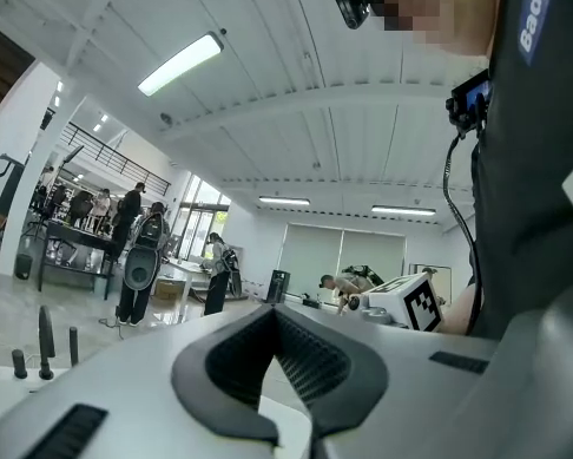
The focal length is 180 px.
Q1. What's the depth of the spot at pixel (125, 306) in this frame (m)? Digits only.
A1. 1.54

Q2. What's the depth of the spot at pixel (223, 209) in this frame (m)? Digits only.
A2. 4.71

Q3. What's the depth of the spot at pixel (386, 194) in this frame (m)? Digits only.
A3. 2.97

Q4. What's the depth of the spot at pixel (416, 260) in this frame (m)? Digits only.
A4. 4.24

